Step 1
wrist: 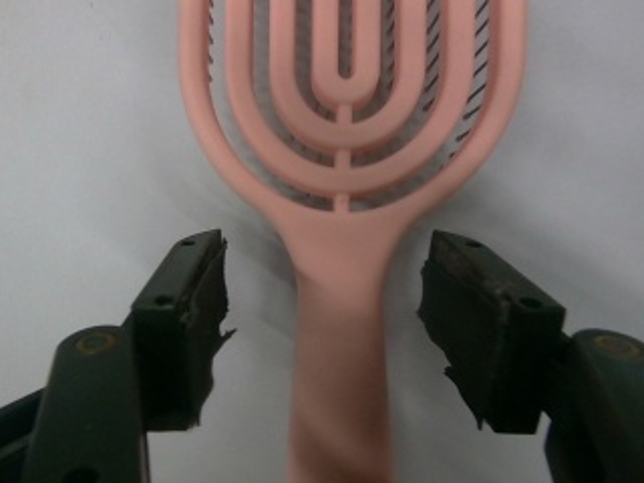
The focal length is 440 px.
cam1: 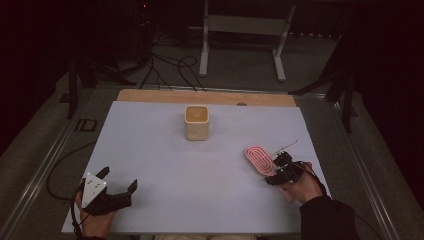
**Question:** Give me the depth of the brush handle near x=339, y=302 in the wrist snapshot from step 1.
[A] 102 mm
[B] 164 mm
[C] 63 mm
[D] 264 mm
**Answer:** [A]

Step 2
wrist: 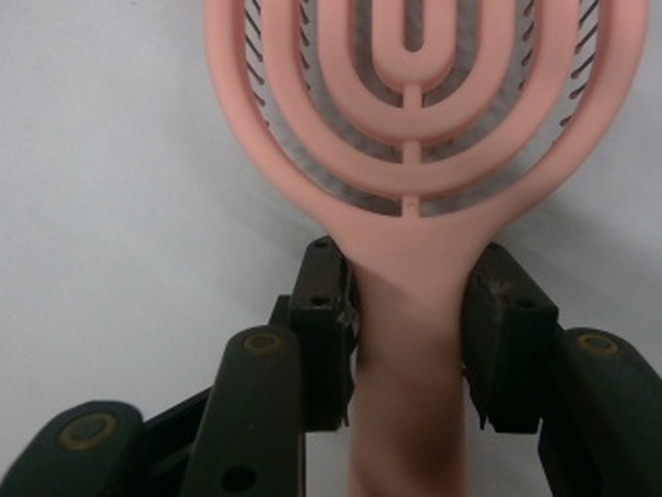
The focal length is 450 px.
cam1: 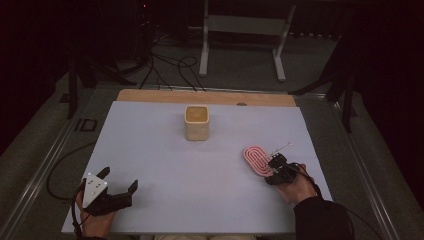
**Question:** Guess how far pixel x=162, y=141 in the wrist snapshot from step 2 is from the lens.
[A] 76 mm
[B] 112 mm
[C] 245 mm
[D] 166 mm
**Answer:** [B]

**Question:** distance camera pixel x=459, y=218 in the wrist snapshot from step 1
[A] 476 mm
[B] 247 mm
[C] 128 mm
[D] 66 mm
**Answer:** [C]

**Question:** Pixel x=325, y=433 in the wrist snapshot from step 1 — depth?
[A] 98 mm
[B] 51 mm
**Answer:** [A]

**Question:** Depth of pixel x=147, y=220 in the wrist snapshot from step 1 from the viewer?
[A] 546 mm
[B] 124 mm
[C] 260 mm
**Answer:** [B]

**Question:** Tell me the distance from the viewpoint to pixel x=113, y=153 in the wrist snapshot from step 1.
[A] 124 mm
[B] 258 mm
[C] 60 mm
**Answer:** [A]

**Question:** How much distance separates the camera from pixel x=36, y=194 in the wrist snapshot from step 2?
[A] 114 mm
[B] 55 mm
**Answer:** [A]

